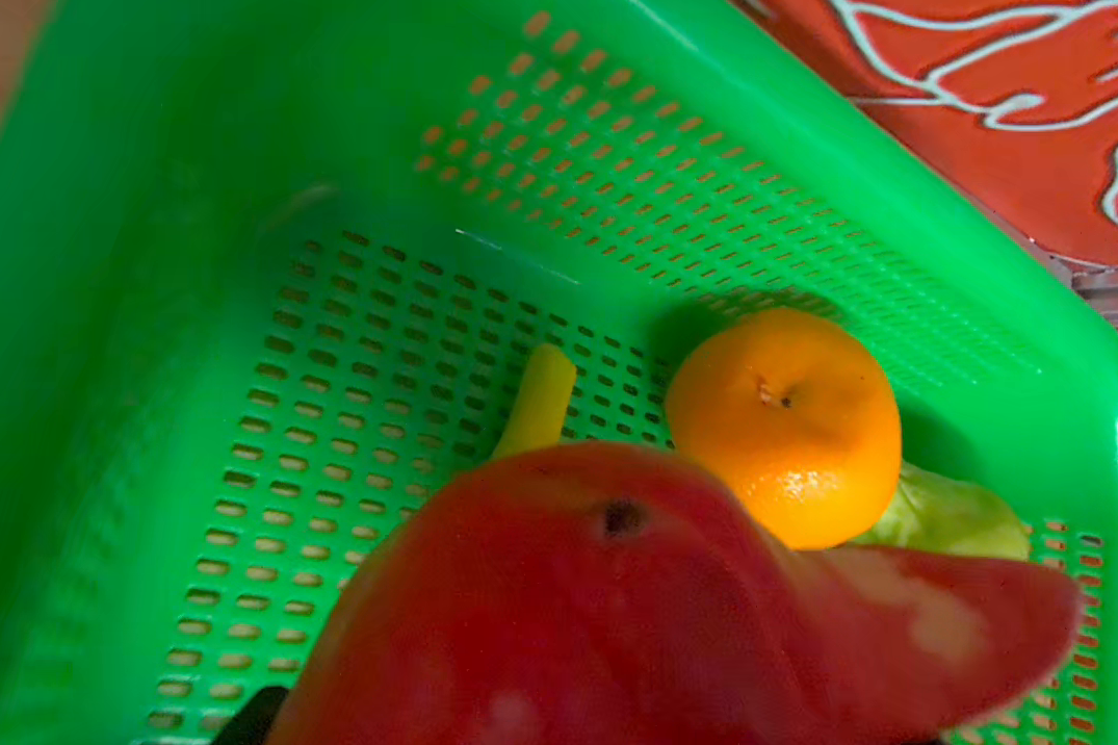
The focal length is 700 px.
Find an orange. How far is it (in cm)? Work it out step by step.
Location: (780, 396)
Opposite edges: (706, 340), (889, 502)
Size in the image = sqrt((889 - 706)^2 + (502 - 340)^2) = 244 px
Physical size ≈ 8.3 cm
Depth = focal length * physical size / size in the image = 700 * 8.3 / 244 = 23.8 cm
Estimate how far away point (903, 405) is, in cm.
32.1
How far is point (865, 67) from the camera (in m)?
0.323
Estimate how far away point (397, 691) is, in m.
0.065
